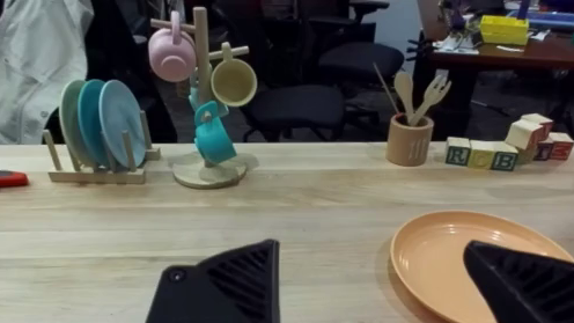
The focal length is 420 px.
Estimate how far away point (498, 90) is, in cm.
348.0
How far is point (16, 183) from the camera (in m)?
0.564
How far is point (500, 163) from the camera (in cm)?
59.5
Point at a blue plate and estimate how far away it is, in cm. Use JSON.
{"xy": [89, 119], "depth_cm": 51.4}
